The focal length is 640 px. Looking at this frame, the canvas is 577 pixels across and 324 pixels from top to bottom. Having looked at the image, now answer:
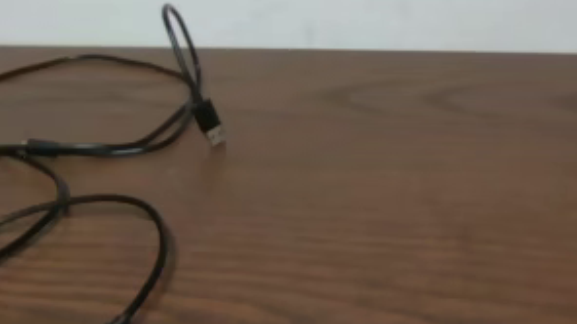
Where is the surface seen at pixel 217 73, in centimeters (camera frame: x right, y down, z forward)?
(-6.2, -8.0, 58.0)

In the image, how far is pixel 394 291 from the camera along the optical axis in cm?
33.6

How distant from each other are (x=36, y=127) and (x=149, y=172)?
121 mm

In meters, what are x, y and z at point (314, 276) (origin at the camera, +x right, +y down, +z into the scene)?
(0.015, 0.063, 0.351)

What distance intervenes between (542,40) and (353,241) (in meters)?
0.333

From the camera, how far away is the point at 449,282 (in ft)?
1.117

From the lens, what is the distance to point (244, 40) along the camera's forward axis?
621 mm

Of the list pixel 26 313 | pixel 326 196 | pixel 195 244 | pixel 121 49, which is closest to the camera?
pixel 26 313

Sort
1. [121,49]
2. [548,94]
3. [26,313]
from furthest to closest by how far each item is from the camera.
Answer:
[121,49] > [548,94] > [26,313]

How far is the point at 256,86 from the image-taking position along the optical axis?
0.554 m

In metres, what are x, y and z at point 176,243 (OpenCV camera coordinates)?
(-0.065, 0.048, 0.383)

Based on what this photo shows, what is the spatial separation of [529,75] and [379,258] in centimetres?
28.5

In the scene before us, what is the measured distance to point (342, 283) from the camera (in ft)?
1.131

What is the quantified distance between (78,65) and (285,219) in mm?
309

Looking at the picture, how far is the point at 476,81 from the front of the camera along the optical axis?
543 millimetres

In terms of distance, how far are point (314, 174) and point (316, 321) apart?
5.24 inches

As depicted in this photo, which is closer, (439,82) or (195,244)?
(195,244)

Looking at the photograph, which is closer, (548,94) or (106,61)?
(548,94)

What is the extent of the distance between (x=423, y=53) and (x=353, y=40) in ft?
0.225

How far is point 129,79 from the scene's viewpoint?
22.64 inches

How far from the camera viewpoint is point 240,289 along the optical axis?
346 millimetres

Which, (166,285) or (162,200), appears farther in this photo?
(162,200)

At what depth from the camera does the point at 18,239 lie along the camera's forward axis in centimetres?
38.7
